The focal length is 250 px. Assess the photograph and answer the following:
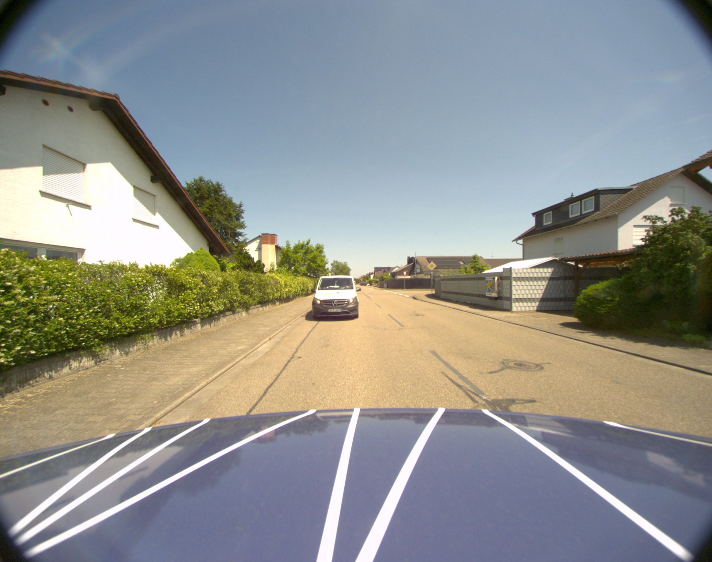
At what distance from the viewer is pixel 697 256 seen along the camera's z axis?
579 cm

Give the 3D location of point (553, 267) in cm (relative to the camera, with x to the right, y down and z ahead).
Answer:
(972, -83, 1241)

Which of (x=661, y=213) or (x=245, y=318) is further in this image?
(x=661, y=213)

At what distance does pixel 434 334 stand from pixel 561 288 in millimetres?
8264

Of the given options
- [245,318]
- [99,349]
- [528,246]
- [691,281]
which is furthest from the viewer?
[528,246]

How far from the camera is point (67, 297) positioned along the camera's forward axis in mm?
3875

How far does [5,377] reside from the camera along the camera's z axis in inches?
127

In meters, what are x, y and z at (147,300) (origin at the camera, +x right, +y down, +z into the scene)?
(-4.64, 0.36, 5.54)

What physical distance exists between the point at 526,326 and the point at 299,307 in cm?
1221

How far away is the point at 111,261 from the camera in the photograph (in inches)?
349

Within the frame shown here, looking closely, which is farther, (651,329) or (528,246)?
(528,246)

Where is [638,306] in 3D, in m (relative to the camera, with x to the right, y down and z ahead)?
(7.46, 0.59, 6.64)

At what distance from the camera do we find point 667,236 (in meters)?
6.39

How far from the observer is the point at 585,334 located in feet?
24.9

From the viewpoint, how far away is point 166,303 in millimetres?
6405

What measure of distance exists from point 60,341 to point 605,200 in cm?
2757

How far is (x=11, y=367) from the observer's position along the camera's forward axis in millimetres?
3208

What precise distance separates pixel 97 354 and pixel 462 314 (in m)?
12.9

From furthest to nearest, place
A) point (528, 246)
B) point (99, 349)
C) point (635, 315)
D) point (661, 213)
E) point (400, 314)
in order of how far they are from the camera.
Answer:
point (528, 246), point (661, 213), point (400, 314), point (635, 315), point (99, 349)

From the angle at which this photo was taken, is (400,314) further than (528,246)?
No

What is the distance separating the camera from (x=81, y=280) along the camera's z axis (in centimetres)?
436

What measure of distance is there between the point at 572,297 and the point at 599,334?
17.3 feet

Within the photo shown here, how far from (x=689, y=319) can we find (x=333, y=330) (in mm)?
10934
